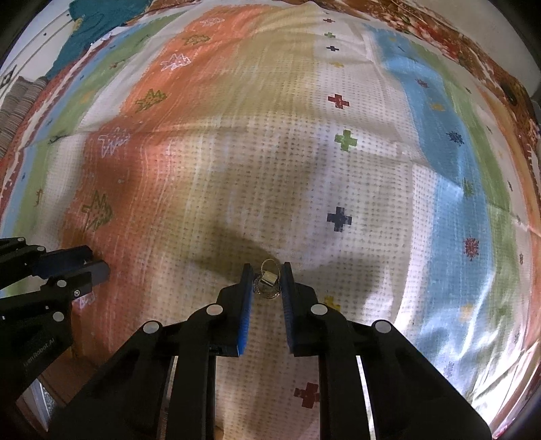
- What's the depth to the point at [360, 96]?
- ~6.2 in.
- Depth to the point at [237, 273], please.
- ~4.8 in.
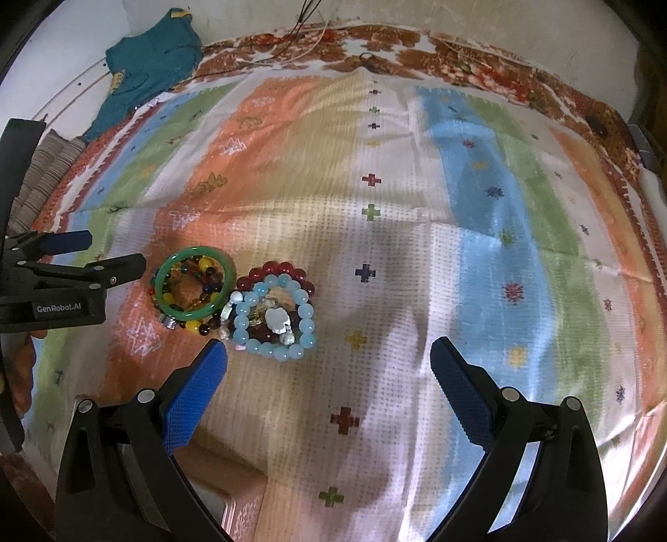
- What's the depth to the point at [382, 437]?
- ~5.7 in.
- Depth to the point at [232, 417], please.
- ~6.3 in.
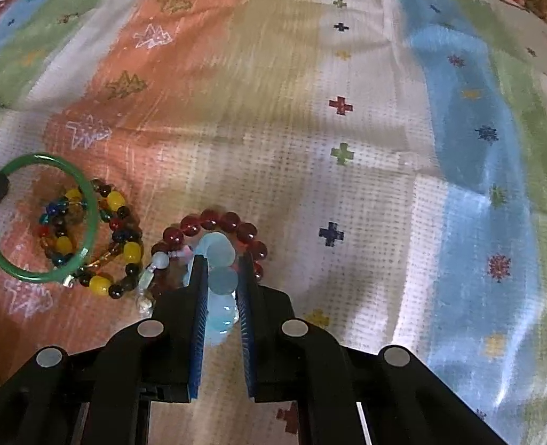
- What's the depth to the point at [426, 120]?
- ~10.0 in.
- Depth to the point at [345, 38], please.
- ~11.3 in.
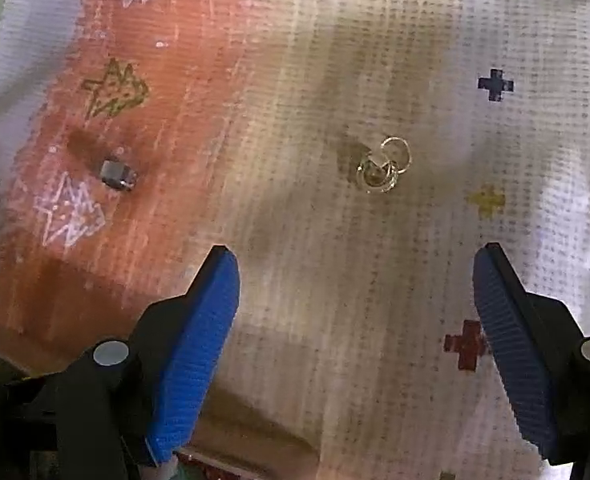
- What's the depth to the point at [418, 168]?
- ~7.9 in.
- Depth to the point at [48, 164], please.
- ~9.2 in.
